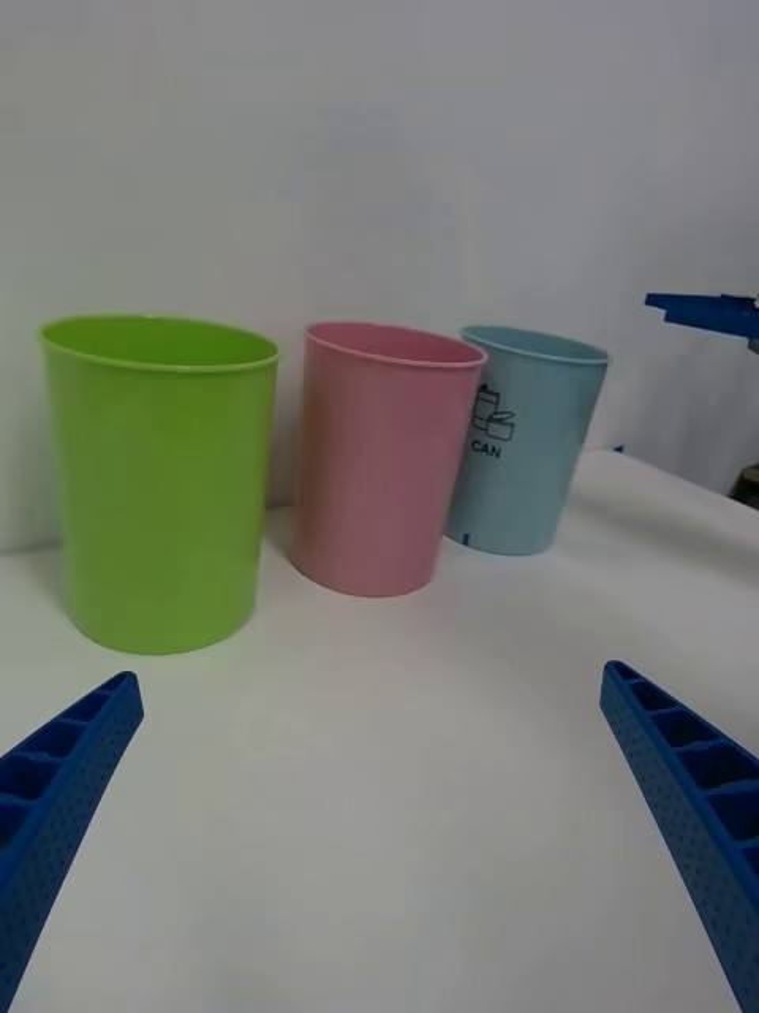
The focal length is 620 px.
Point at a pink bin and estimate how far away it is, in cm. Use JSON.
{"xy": [383, 434], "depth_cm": 48.0}
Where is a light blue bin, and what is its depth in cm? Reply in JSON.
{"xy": [530, 417], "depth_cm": 58.9}
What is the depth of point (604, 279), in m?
0.845
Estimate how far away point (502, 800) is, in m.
0.371
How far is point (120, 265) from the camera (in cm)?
48.8
